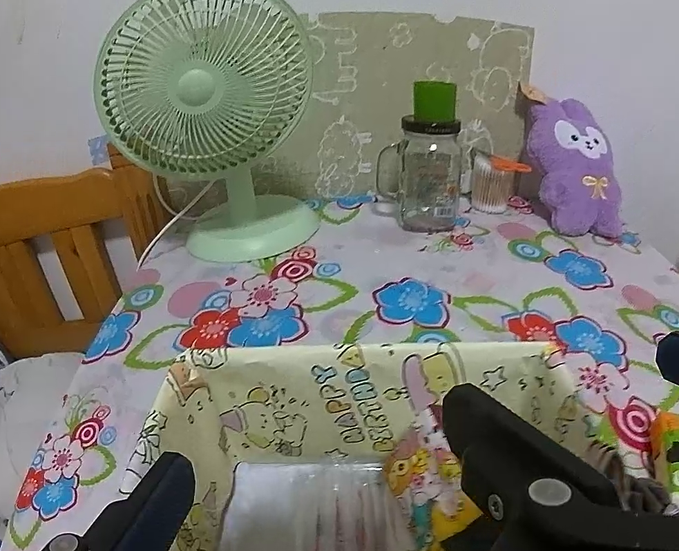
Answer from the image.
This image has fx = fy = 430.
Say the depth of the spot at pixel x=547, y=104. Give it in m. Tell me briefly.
Depth: 0.553 m.

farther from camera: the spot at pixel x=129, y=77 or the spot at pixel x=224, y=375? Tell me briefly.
The spot at pixel x=129, y=77 is more distant.

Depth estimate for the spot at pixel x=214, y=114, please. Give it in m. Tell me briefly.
Estimated at 0.370 m.

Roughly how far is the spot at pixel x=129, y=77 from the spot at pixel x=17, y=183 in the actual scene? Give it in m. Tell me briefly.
0.423 m

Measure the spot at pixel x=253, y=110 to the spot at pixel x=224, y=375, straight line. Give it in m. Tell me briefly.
Straight line: 0.274 m.

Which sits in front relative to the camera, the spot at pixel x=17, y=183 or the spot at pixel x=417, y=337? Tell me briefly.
The spot at pixel x=417, y=337.

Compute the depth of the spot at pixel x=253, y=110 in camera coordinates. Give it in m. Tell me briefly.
The depth is 0.383 m.

